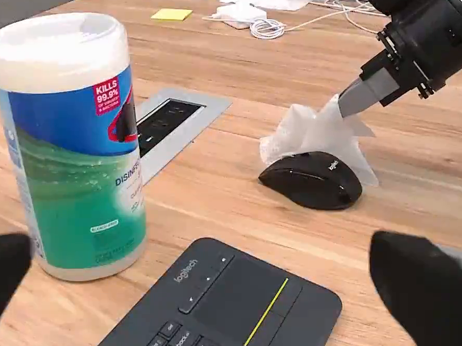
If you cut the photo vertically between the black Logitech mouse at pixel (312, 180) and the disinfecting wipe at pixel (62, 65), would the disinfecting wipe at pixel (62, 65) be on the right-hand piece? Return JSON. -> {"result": "no"}
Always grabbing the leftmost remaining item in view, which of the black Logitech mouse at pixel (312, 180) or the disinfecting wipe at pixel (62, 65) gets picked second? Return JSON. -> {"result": "the black Logitech mouse"}
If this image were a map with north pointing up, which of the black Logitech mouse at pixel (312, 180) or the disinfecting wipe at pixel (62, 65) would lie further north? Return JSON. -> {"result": "the disinfecting wipe"}
